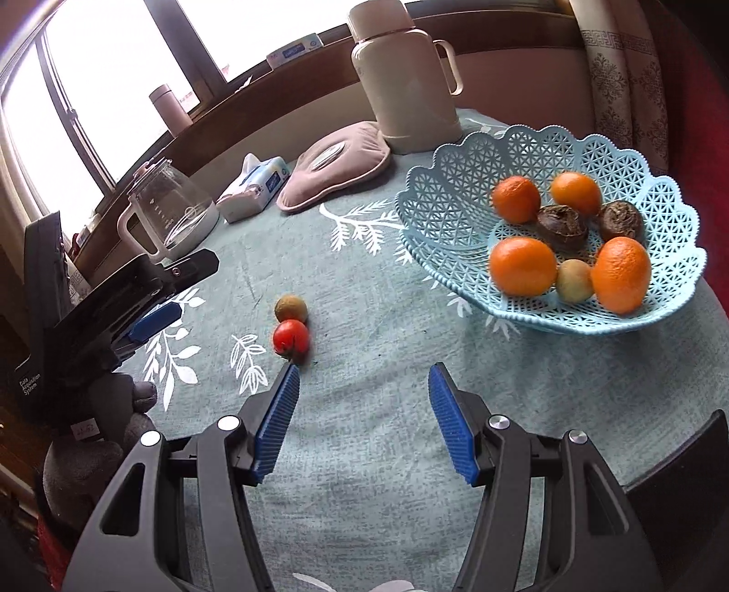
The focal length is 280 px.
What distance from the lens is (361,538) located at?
0.100 meters

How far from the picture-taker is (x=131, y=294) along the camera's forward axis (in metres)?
0.102

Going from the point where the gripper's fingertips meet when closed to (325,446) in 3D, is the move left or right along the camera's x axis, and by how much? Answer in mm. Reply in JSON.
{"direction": "left", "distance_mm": 22}

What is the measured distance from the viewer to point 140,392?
5.26 inches

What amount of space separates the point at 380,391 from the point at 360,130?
38.2 cm

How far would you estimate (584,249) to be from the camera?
14.9cm

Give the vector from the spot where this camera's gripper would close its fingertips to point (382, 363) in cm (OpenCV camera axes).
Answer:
(1.2, 0.3, 3.7)

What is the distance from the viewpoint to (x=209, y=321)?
0.913 ft

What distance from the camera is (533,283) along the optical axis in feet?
0.443

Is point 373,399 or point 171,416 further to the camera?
point 171,416

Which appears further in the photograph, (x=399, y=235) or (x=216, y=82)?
(x=216, y=82)

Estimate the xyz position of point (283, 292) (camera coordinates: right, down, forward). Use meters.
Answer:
(-0.073, -0.007, 0.256)

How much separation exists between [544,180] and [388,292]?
0.586ft

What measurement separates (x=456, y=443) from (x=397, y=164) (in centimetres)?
33.9

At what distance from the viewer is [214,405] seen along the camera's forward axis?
198 millimetres

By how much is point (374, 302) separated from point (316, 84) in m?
0.565

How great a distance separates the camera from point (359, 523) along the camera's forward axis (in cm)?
10.6

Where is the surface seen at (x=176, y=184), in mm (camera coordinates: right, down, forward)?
(-367, -227, 432)

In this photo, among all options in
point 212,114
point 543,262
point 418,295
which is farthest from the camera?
point 212,114

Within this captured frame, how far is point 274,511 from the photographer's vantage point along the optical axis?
12.2 centimetres

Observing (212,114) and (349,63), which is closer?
(349,63)

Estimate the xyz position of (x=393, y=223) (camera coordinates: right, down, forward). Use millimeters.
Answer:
(30, -71, 257)

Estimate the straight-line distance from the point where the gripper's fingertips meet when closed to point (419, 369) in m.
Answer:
0.043

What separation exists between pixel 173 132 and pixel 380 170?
0.608 metres

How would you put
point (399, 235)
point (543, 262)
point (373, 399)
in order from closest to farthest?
point (543, 262) → point (373, 399) → point (399, 235)

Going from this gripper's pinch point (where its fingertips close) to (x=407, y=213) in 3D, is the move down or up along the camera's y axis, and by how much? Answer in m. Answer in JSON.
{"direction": "up", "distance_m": 0.093}

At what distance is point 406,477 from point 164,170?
60.2 cm
